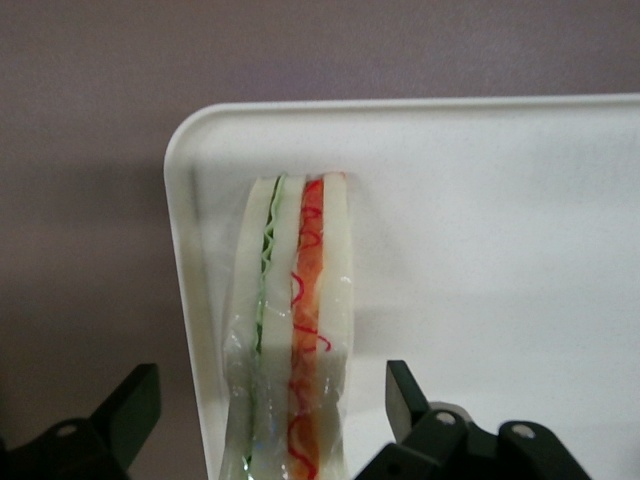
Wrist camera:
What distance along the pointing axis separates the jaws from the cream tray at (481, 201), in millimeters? 53 mm along the approach axis.
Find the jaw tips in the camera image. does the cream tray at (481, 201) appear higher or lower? The cream tray at (481, 201) is higher in the camera image.
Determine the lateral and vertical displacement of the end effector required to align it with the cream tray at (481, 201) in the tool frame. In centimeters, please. Shift 9.6 cm right and 6.8 cm up.
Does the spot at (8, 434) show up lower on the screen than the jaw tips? Yes.
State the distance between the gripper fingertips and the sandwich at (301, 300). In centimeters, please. The gap is 3.4 cm.
